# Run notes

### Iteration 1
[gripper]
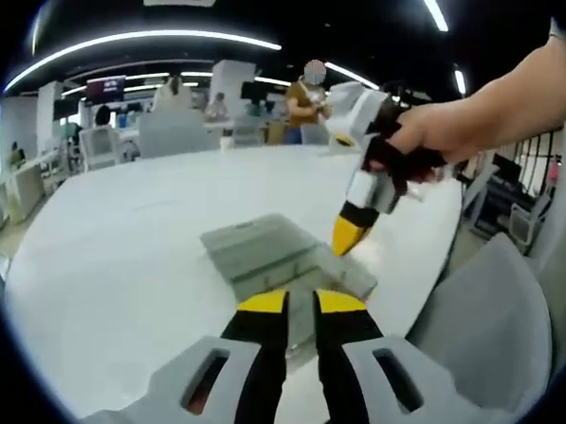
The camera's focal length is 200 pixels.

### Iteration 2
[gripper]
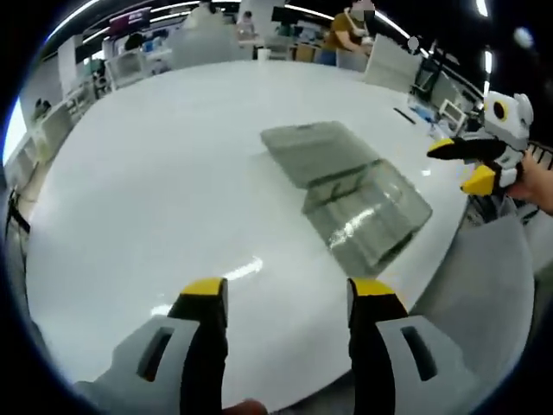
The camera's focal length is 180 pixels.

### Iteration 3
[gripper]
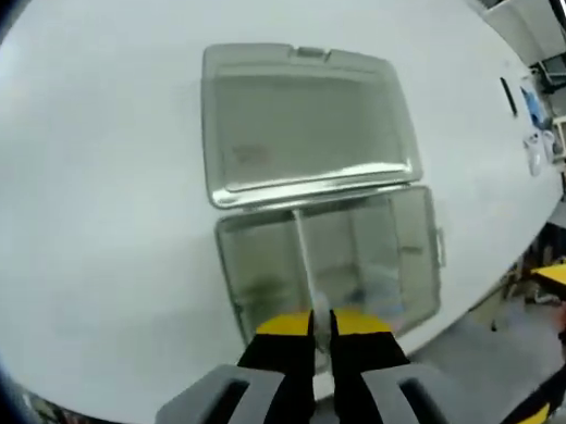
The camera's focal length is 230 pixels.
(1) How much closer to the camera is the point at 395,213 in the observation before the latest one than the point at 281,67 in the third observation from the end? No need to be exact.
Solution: 378 cm
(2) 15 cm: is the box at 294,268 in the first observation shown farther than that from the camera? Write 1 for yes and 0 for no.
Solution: 1
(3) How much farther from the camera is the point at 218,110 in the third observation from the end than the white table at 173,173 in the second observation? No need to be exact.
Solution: 323 cm
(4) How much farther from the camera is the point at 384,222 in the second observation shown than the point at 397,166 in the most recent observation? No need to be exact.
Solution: 7 cm
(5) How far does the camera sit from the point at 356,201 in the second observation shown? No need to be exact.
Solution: roughly 26 cm
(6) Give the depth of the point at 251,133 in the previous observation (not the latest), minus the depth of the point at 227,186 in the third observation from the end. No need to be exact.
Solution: -30 cm
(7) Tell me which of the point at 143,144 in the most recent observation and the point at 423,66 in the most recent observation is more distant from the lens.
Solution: the point at 423,66 in the most recent observation
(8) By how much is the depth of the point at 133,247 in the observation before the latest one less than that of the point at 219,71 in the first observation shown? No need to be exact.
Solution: 349 cm
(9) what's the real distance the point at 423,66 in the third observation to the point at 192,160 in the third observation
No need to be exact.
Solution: roughly 31 cm
